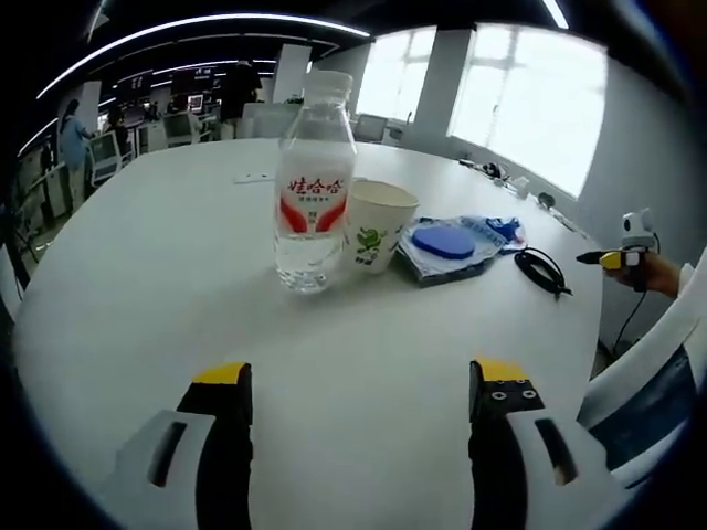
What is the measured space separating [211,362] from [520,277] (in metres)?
0.397

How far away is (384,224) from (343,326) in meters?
0.092

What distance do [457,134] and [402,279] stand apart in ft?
9.542

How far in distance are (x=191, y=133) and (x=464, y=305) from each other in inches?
111.95

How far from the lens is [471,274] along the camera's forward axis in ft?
0.909

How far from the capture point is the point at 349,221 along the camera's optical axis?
0.207 metres

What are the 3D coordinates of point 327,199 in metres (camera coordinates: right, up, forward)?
(-0.022, 0.042, 0.149)

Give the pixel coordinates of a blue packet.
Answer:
(499, 229)

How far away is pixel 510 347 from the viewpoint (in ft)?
0.616

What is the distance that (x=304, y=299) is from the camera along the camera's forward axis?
19.5cm

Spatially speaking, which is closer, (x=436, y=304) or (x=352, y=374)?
(x=352, y=374)

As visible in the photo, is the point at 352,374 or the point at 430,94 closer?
the point at 352,374

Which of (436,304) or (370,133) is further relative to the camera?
(370,133)

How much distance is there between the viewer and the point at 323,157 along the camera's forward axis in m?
0.131

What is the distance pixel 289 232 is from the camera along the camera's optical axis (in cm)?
15.9

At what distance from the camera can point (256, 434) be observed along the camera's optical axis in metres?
0.098

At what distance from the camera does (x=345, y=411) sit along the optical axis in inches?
4.90

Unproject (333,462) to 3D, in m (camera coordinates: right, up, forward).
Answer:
(-0.016, -0.114, 0.096)
